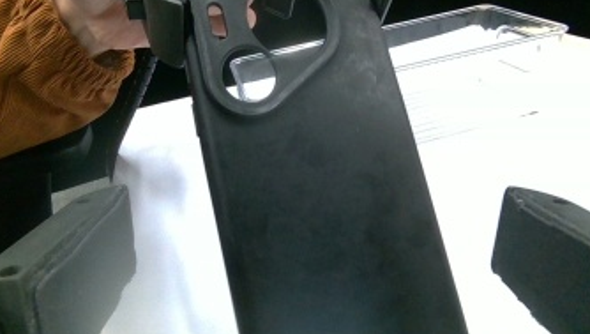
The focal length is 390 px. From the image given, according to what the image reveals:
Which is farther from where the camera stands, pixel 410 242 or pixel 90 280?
pixel 410 242

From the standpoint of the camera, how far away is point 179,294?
8.88 inches

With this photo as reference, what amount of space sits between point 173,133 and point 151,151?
1.42 inches

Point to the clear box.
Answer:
(477, 25)

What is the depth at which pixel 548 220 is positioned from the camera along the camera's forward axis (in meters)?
0.08

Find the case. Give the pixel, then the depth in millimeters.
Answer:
[318, 184], 125 millimeters

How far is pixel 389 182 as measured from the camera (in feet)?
0.43

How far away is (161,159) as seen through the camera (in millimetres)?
362

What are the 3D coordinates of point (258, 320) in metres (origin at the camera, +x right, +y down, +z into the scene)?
(-0.011, 0.047, 0.115)

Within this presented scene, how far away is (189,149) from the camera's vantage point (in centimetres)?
37.2

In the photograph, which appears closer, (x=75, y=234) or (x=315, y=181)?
(x=75, y=234)

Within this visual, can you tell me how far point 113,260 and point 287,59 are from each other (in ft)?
0.27

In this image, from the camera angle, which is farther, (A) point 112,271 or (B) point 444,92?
(B) point 444,92

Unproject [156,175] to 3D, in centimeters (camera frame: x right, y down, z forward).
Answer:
(-12.5, 0.8, 34.0)

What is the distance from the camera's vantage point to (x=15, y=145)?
0.980ft

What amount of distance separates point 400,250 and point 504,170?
19.6cm

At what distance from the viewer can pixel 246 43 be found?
0.400 feet

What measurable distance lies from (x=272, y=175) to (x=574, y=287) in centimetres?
7.9

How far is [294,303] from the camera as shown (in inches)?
4.64
